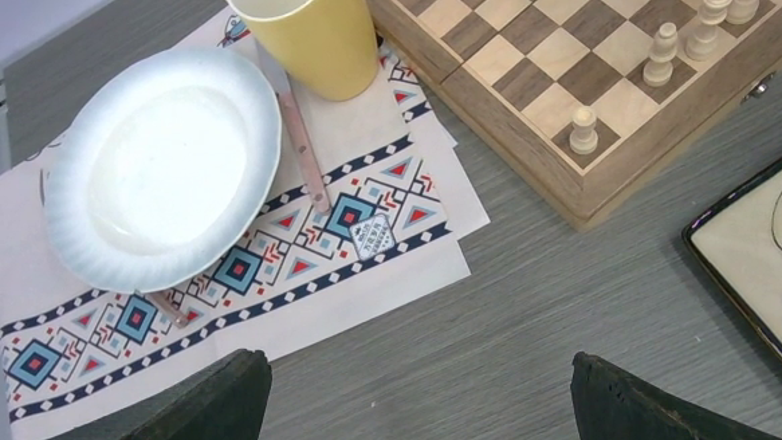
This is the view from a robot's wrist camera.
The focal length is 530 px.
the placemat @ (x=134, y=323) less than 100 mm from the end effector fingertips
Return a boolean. False
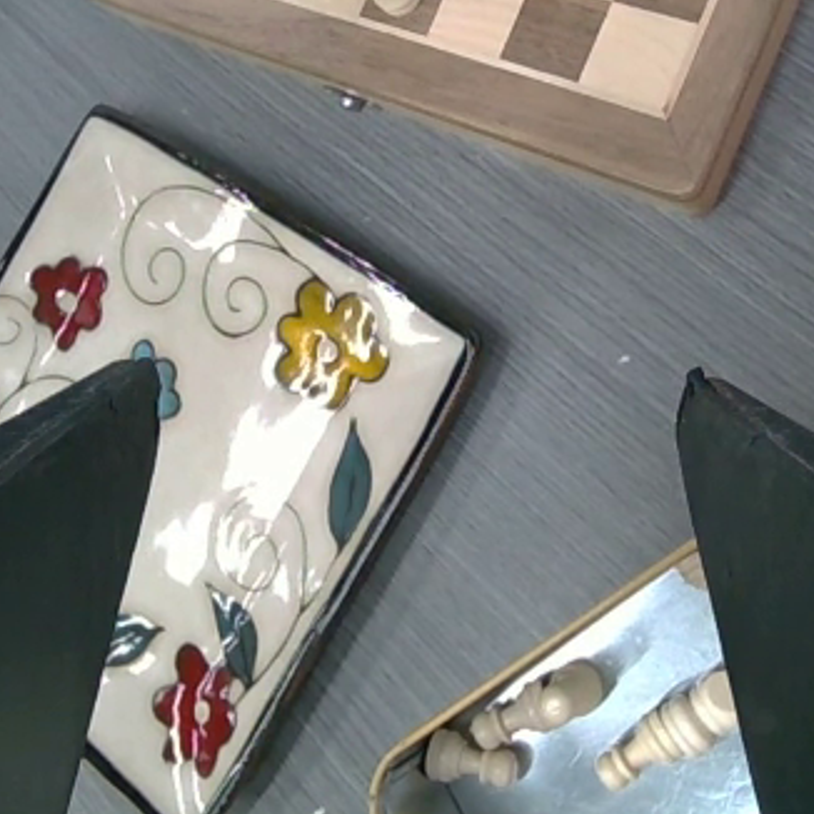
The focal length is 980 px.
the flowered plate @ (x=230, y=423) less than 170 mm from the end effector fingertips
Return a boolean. False
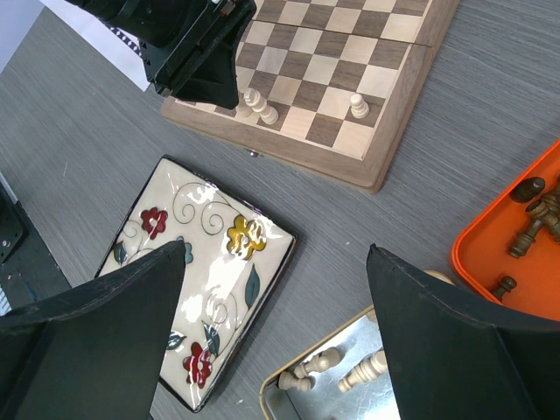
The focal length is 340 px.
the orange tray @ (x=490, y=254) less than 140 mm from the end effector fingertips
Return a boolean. False
